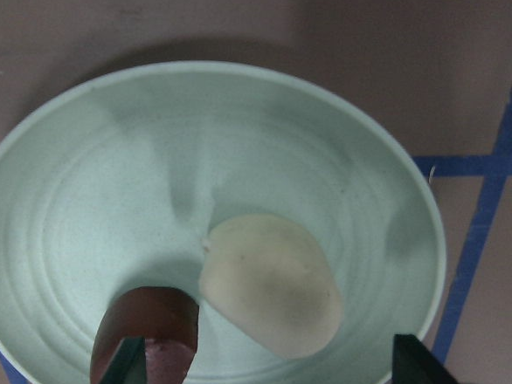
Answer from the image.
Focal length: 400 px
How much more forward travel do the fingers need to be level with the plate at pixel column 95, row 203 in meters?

0.019

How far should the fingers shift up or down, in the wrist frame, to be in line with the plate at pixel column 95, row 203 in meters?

0.055 up

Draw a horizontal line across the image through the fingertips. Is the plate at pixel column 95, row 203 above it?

yes

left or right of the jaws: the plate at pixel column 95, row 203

left

